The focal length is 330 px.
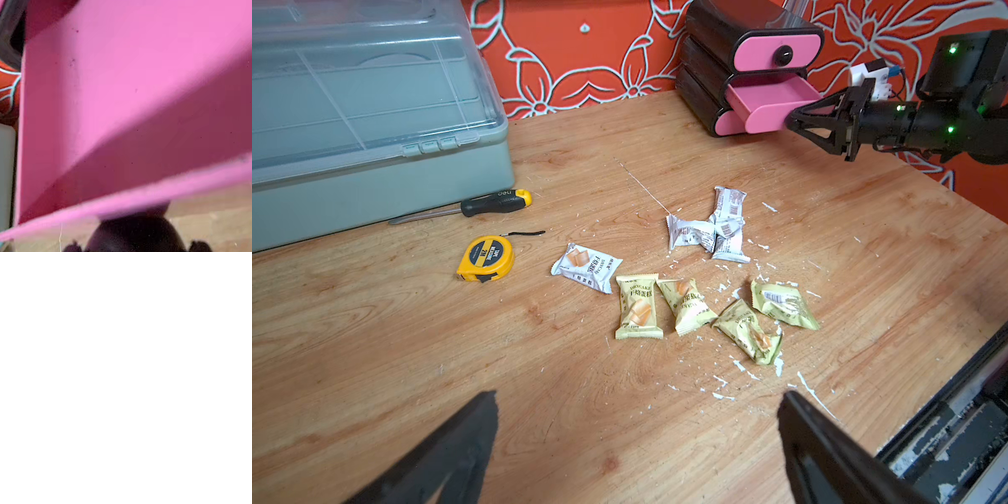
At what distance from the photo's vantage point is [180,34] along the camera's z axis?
0.356 ft

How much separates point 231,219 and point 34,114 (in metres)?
0.114

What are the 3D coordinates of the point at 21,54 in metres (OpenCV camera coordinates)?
(-0.057, -0.038, 0.180)

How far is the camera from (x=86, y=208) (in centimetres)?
10.0

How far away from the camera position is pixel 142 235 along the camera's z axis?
92mm

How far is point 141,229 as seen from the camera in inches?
3.68

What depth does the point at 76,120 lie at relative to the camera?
0.172 m

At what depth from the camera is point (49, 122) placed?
173 millimetres

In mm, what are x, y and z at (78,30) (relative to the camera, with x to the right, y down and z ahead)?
(-25, -48, 173)

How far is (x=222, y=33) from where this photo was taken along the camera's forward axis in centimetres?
9.4

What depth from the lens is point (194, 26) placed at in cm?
10.3

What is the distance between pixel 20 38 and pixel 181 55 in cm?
10.7

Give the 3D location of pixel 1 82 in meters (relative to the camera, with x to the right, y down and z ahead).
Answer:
(-0.224, -0.077, 0.602)

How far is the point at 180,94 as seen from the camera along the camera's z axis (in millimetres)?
109
